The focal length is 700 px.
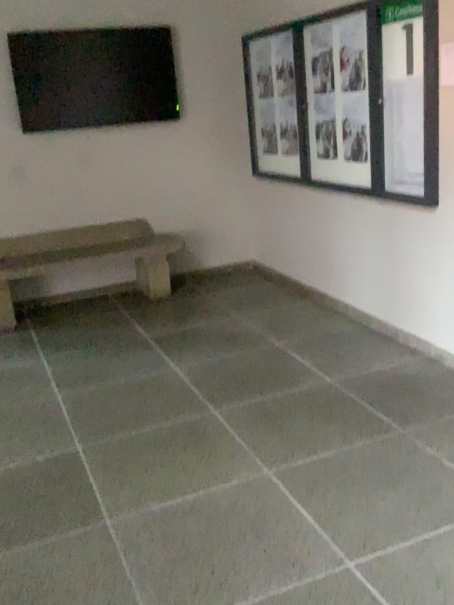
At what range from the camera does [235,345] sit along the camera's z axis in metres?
4.49

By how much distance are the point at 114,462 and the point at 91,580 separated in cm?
80

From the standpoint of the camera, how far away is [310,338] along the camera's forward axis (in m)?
4.46

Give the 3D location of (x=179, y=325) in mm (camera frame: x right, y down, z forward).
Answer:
(-335, 164, 4965)

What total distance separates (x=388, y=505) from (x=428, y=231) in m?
1.75

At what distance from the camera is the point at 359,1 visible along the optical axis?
13.2ft

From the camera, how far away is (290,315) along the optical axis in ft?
16.1

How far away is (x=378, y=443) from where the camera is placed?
3130 mm

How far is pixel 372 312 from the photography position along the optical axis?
4.56 metres

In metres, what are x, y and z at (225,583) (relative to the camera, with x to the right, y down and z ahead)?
(0.00, 0.94, 2.35)

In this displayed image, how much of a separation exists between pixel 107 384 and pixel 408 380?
1.71 metres

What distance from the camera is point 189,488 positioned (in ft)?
9.60

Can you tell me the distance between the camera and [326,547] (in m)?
2.47

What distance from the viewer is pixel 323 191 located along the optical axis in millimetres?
4836

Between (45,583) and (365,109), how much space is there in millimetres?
3137

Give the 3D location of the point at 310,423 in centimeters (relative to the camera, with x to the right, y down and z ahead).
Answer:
(41, 59, 338)
